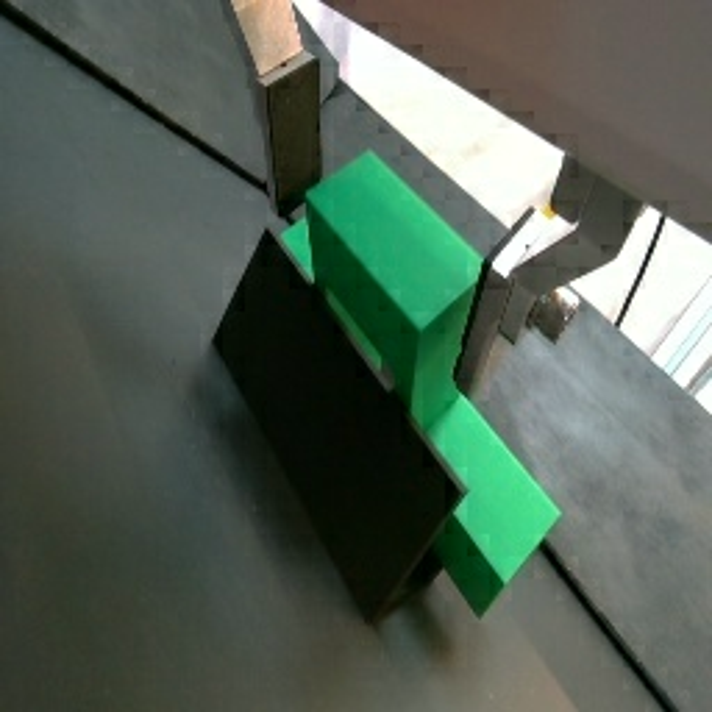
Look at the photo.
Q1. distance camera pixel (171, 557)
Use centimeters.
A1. Close to 11.4 cm.

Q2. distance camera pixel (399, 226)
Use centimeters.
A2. Close to 14.5 cm.

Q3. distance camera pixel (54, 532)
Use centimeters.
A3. Close to 9.8 cm.

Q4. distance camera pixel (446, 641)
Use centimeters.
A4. Close to 17.1 cm.

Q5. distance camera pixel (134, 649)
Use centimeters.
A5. Close to 9.3 cm.

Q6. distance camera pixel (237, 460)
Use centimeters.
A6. Close to 16.0 cm.

